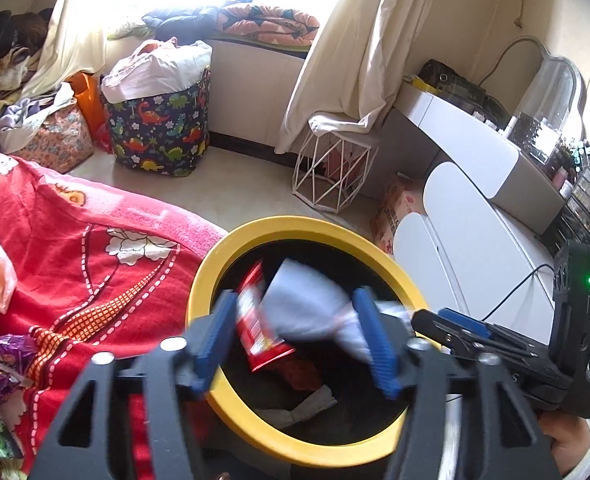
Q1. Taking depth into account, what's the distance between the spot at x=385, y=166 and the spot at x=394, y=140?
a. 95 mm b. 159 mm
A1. b. 159 mm

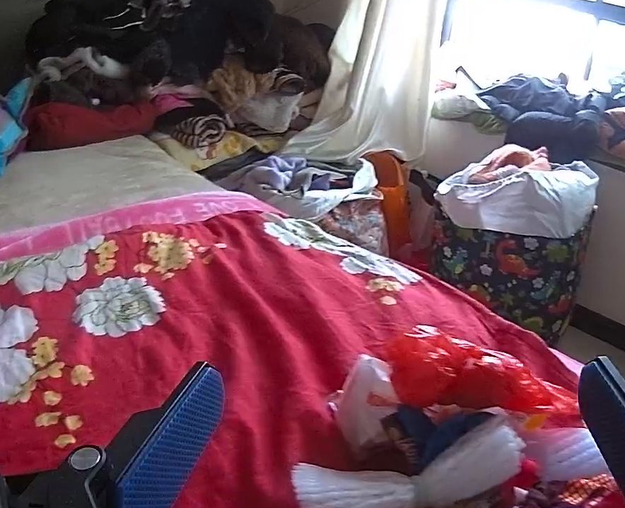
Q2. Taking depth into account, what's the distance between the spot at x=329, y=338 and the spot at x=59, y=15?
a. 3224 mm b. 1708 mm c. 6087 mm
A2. b. 1708 mm

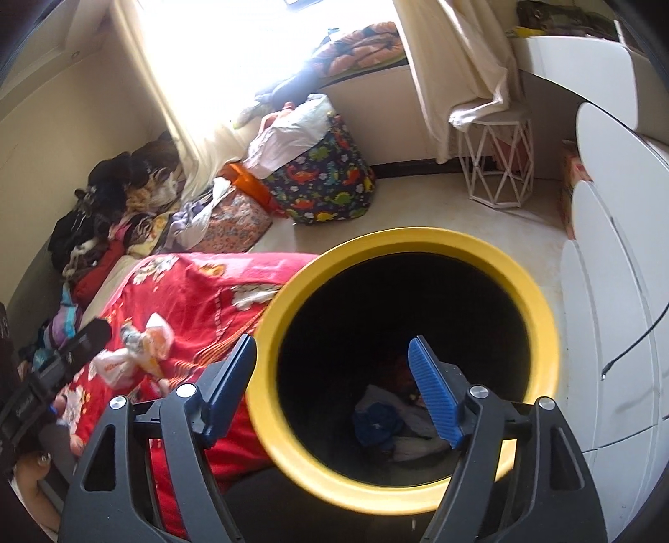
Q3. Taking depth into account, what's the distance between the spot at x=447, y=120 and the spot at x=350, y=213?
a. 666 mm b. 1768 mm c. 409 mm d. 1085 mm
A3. a. 666 mm

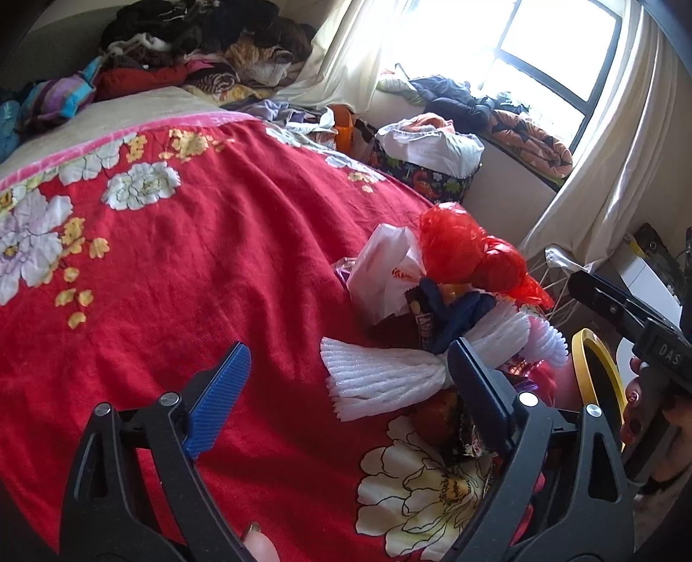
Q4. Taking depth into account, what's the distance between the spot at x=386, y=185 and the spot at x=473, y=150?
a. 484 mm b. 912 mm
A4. b. 912 mm

